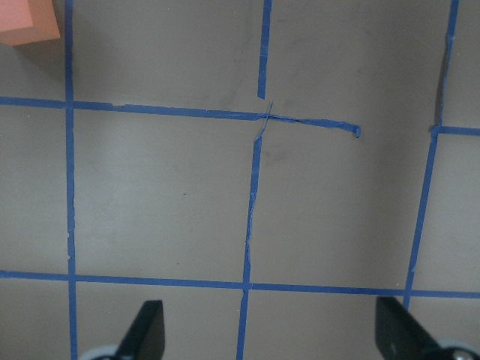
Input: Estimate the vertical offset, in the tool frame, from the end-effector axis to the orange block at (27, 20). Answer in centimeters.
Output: Up: 20.7cm
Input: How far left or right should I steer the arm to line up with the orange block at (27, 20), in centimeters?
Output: Left: 24.4cm
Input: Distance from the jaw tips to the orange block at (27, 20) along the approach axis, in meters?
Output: 0.231m
